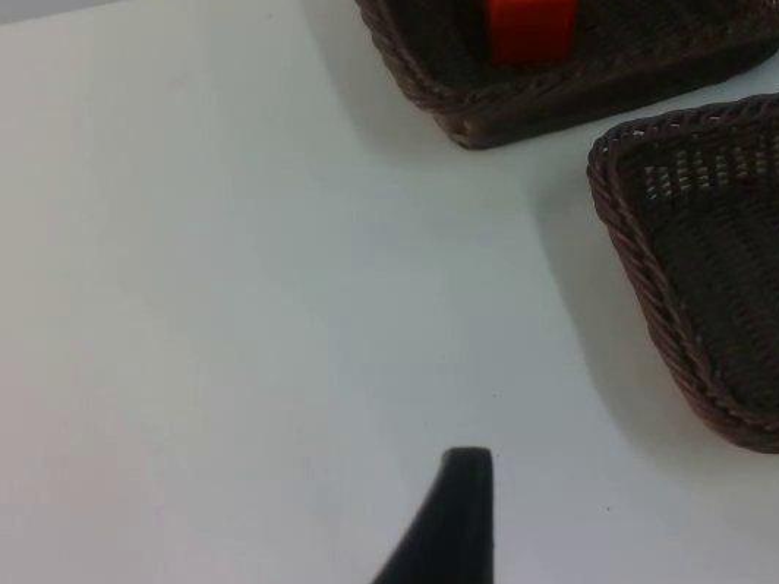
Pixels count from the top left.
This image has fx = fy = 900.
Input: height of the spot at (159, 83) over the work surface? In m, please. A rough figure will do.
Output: 0.00 m
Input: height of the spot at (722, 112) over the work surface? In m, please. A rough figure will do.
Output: 0.06 m
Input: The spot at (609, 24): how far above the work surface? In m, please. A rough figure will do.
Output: 0.02 m
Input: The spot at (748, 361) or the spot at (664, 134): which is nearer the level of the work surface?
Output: the spot at (748, 361)
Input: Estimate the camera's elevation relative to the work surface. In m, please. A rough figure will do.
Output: 0.42 m
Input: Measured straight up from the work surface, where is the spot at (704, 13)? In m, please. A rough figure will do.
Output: 0.02 m
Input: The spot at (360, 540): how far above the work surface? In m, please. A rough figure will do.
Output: 0.00 m
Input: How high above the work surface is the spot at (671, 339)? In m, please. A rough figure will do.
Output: 0.06 m
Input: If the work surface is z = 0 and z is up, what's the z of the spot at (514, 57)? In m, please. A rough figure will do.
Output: 0.03 m
